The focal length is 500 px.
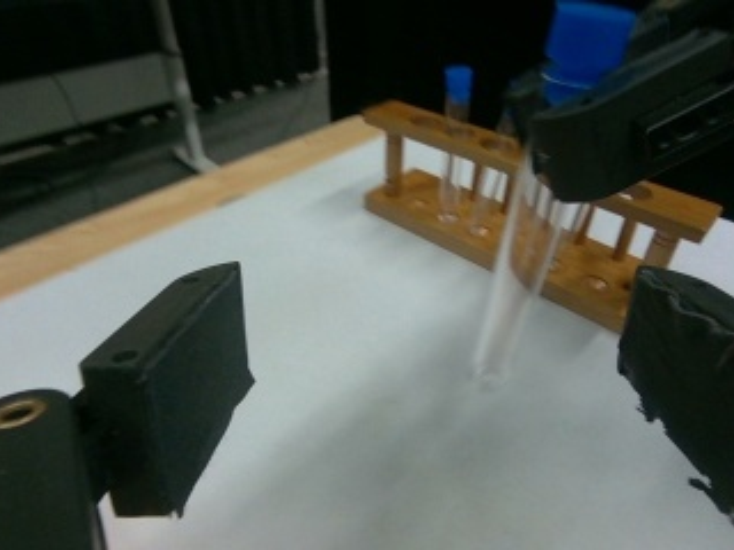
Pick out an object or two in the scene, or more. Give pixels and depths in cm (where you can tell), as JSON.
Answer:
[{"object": "wooden rack", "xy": [441, 205], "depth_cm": 39.0}, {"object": "clear test tube", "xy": [521, 246]}]

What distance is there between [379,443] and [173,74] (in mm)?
1670

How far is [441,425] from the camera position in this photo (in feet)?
0.850

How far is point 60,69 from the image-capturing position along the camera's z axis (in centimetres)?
174.3

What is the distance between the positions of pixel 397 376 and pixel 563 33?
21.2 cm

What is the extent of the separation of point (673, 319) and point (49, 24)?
6.811ft

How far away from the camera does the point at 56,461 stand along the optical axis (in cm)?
5.6

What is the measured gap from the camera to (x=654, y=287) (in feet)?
0.293

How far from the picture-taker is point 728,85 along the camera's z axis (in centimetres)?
9.6

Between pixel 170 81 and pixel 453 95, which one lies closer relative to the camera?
pixel 453 95

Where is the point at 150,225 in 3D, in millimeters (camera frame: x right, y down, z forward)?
(-190, -43, 446)

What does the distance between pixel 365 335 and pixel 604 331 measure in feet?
0.496

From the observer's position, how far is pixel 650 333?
0.295 ft

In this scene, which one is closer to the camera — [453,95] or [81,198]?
[453,95]

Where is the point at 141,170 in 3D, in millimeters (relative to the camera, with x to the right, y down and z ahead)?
(-808, -375, 1818)

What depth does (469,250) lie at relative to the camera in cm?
36.5

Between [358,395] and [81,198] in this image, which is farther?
[81,198]

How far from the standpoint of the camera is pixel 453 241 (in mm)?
372
